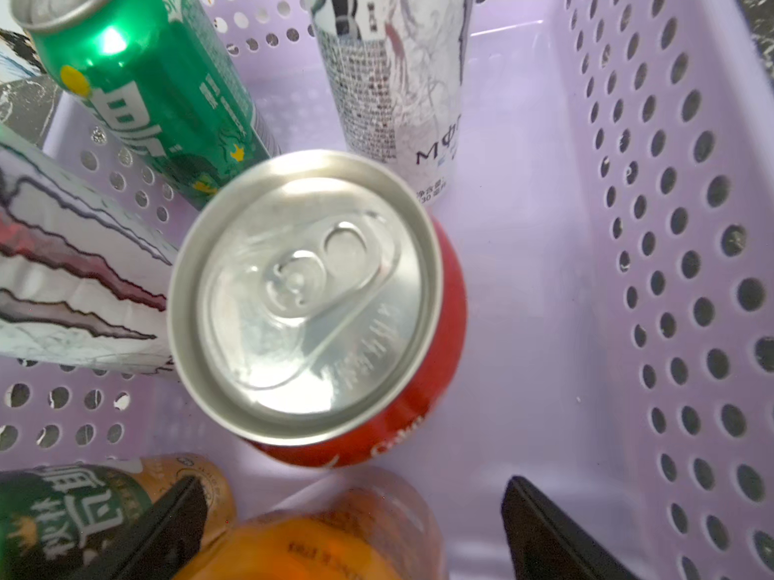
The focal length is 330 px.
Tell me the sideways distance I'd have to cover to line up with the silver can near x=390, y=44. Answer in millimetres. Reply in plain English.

Seen from the wrist camera, the silver can near x=390, y=44 is offset from the fingertips by 10 mm to the right.

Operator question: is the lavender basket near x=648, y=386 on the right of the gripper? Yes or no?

yes

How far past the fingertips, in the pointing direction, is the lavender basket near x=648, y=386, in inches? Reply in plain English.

The axial distance from the jaws to the lavender basket near x=648, y=386 is 1.4 in.

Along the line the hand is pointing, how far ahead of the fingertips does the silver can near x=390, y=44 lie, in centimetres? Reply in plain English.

In the gripper's forward direction, the gap from the tips to the silver can near x=390, y=44 measures 6.3 cm.

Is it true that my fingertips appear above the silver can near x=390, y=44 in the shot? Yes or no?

No.

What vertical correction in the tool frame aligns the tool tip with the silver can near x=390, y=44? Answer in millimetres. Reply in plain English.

In the end effector's frame, the vertical correction needed to align with the silver can near x=390, y=44 is 108 mm up.

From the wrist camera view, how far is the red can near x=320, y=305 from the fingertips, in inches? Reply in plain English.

The distance separating the red can near x=320, y=305 from the fingertips is 2.3 in.

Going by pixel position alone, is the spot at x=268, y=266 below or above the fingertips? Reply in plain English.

The spot at x=268, y=266 appears above the fingertips in the shot.

